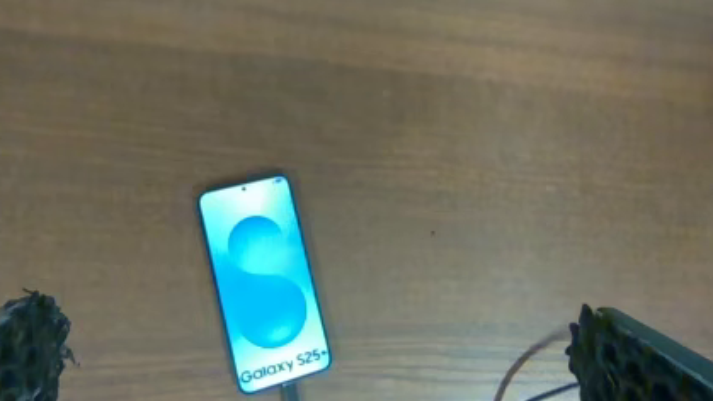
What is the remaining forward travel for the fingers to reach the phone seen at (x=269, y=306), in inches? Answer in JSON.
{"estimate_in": 10.2}

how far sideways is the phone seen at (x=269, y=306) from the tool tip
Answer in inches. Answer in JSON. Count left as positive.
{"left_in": 1.9}

